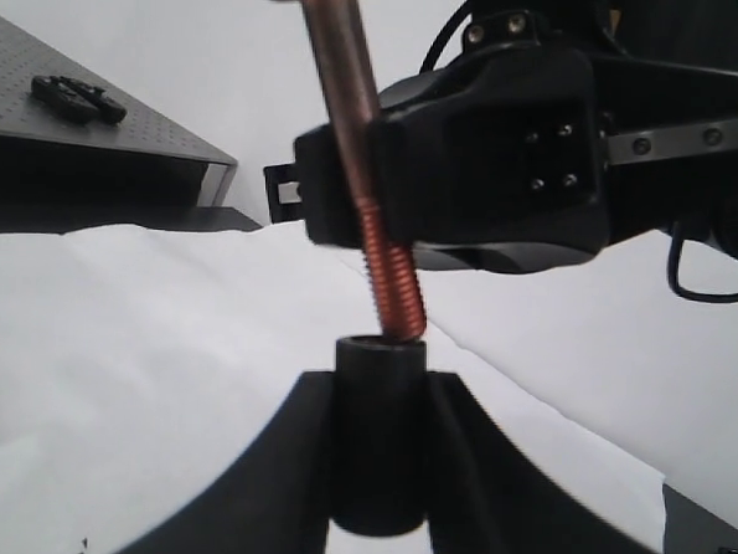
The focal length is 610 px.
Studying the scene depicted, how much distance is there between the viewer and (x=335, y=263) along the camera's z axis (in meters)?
0.871

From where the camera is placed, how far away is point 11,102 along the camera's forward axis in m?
0.719

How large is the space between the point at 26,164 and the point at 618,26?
0.646 metres

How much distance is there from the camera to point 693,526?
2.107 feet

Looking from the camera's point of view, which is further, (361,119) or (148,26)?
(148,26)

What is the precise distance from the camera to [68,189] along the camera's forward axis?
71.0 centimetres

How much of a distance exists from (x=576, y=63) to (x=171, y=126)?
0.932m

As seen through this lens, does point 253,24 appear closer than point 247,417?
No

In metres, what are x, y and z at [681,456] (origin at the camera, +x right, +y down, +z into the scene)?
(0.348, 0.199, 0.696)

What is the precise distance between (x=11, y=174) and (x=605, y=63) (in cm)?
66.2

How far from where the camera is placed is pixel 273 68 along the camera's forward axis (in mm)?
907

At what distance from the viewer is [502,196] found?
0.431 ft

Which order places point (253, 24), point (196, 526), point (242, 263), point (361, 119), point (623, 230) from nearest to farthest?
1. point (196, 526)
2. point (361, 119)
3. point (623, 230)
4. point (242, 263)
5. point (253, 24)

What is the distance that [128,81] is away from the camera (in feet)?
3.427

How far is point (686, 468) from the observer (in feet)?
2.282

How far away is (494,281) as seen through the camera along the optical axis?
2.549ft

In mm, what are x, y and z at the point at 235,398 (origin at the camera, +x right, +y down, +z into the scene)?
(-102, 92, 473)

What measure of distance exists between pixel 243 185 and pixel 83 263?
42.2 centimetres

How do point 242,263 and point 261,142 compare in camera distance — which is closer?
point 242,263

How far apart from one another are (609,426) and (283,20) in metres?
0.707

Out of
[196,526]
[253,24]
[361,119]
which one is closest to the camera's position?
[196,526]

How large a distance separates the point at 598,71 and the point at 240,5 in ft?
2.971

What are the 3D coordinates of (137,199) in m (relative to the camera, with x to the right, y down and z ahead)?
(-0.298, -0.100, 0.789)
